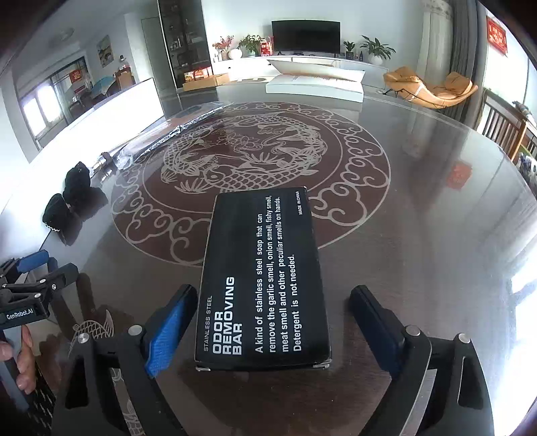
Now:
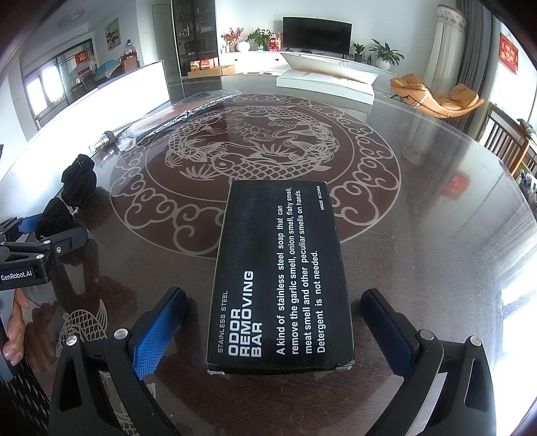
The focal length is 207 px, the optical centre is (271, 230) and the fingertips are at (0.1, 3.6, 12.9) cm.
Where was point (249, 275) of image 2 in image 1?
[231, 281]
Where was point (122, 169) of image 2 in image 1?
[121, 187]
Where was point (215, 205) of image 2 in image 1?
[208, 216]
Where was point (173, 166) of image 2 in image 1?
[168, 182]
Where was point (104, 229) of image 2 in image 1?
[107, 246]
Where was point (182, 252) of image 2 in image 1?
[178, 262]
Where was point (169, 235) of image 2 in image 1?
[167, 248]
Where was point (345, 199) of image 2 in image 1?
[332, 200]
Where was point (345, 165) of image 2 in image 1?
[333, 166]
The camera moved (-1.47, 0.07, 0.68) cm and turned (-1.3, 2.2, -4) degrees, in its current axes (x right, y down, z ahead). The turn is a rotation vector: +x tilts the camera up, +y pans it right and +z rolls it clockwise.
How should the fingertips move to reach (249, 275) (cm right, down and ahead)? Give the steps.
Match in image 1: (231, 281)
Lens distortion: small
With the camera's turn undone = (231, 281) rotated by (1.3, -2.2, 4) degrees = (220, 273)
Parallax in x = 220 - 249 = -29 px
Pixels from centre = 220 - 271 = -51 px
Depth = (focal length · move right - pixels from centre · move ahead) / parallax = (207 · (-1.47) - (-51) · 0.68) / (-29) = (-304.29 - (-34.68)) / (-29) = -269.61 / (-29) = 9.3 cm
Right of the camera = (x - centre x) · depth / focal length = (249 - 271) · 9.3 / 207 = -1.0 cm
Down from the camera = (y - centre y) · depth / focal length = (275 - 230) · 9.3 / 207 = 2.0 cm
From the fingertips = (right, down, depth) - fingertips = (-1.0, 2.0, 9.3) - (0.1, 3.6, 12.9) = (-1.1, -1.6, -3.6) cm
Between the fingers? no
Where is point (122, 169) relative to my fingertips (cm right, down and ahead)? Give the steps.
Match in image 1: (121, 187)
Lens distortion: too large to triangulate
Depth ≈ 20.0 cm
Right of the camera ≈ -18.6 cm
Down from the camera ≈ -7.6 cm
From the fingertips = (right, down, depth) - fingertips = (-18.6, -7.6, 20.0) - (0.1, 3.6, 12.9) = (-18.7, -11.2, 7.1) cm
Between the fingers? no
